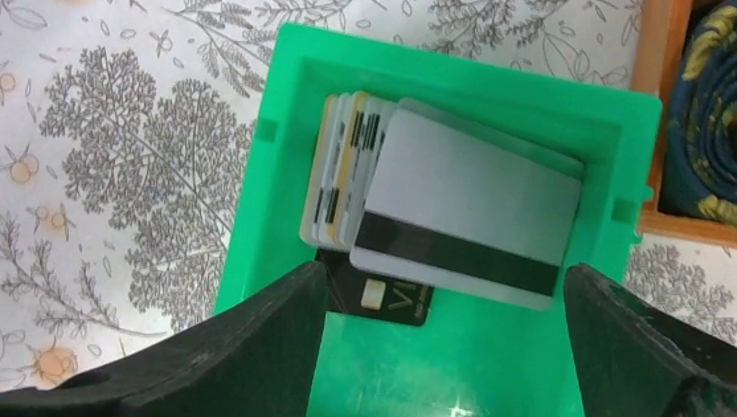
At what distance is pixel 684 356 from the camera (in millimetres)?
78

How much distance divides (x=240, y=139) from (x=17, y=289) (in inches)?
5.06

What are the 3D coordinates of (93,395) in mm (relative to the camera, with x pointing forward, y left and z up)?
(65, 29, -20)

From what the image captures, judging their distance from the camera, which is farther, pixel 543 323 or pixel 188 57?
pixel 188 57

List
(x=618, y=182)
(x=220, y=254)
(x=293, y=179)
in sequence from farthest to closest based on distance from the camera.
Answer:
(x=220, y=254), (x=293, y=179), (x=618, y=182)

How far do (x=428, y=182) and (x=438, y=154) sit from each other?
0.010 metres

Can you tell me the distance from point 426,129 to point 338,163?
0.034 meters

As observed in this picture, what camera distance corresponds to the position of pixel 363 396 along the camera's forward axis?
0.253m

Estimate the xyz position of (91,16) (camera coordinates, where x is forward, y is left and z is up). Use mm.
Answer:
(288, 129, 91)

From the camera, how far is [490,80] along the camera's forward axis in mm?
169

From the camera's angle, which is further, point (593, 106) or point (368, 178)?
point (368, 178)

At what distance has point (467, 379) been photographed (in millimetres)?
243

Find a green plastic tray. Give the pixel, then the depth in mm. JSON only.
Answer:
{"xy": [279, 199], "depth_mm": 189}

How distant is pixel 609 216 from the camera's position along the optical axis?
0.521 ft

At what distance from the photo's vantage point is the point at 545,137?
19.7cm

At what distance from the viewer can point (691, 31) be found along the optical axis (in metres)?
0.192

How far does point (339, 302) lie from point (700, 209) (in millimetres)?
138

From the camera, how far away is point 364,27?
25.8 centimetres
